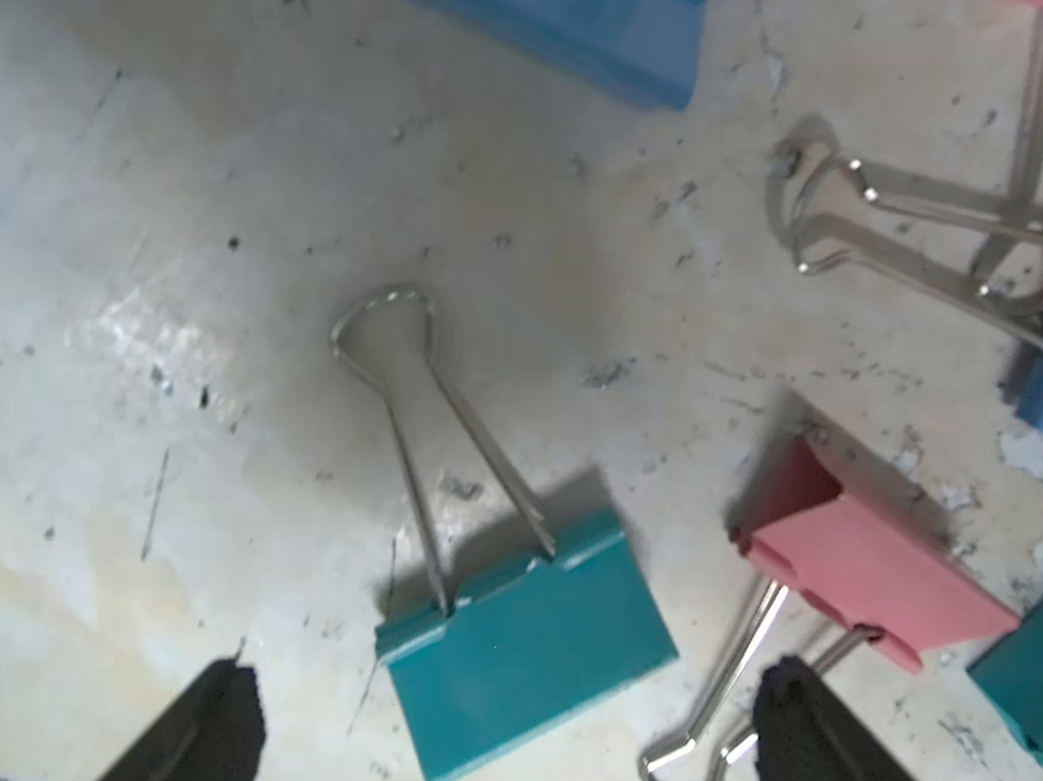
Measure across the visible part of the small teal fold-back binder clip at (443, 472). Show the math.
Physical span ≈ 8.0 cm
Endpoints: (367, 297), (555, 725)
Span in the image = sqrt((555 - 367)^2 + (725 - 297)^2) = 467 px
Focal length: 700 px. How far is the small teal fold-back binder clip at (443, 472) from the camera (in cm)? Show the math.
Depth = focal length * physical span / span in the image = 700 * 8.0 / 467 = 12.0 cm
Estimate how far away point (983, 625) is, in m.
0.14
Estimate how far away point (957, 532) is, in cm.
15.7
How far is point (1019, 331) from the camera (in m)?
0.14
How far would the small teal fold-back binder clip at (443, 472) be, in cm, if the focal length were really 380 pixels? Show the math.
Depth = focal length * physical span / span in the image = 380 * 8.0 / 467 = 6.5 cm
